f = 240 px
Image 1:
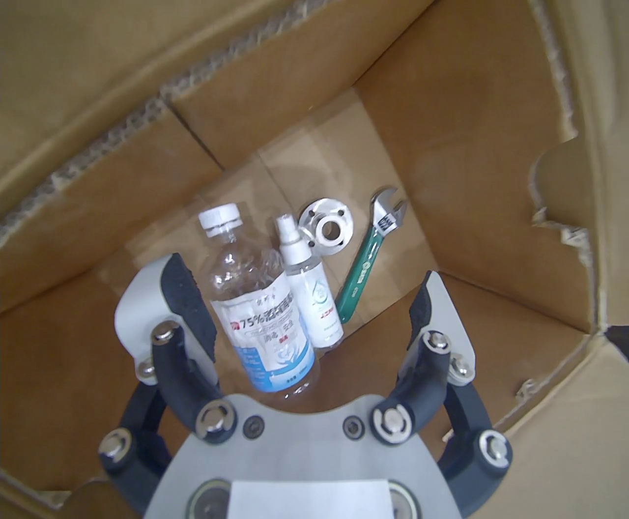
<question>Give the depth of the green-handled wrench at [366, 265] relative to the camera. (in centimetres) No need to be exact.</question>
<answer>It's 25 cm away.</answer>
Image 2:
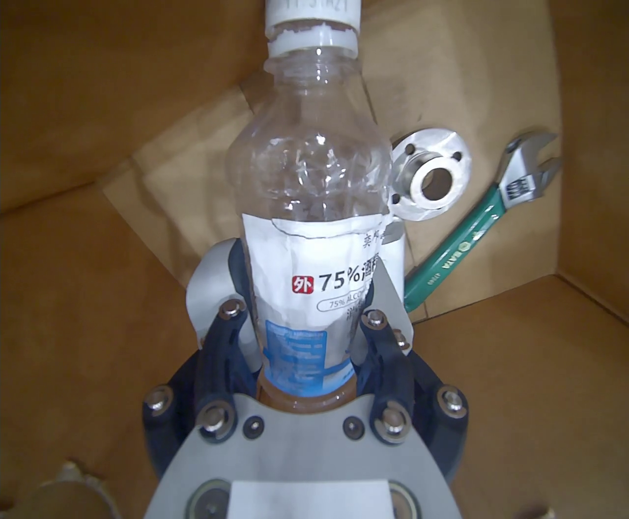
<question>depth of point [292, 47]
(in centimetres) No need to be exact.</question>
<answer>About 7 cm from the camera.</answer>
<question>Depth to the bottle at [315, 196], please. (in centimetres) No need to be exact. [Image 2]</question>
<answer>I'd say 8 cm.</answer>
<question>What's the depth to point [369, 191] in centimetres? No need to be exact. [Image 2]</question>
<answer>It's about 8 cm away.</answer>
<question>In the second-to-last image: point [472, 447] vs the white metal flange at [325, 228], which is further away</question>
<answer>I think the white metal flange at [325, 228].</answer>
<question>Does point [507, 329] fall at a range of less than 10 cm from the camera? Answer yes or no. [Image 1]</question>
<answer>No.</answer>
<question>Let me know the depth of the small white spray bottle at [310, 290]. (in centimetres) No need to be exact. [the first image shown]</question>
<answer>Close to 22 cm.</answer>
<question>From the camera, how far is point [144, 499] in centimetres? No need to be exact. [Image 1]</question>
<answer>It's roughly 5 cm from the lens.</answer>
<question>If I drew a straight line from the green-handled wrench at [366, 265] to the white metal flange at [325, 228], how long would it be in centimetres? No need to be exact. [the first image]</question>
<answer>It comes to 6 cm.</answer>
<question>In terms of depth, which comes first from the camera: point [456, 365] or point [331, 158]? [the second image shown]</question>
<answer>Closer: point [331, 158]</answer>
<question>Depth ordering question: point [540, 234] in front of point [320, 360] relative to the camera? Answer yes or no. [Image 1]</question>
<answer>Yes.</answer>
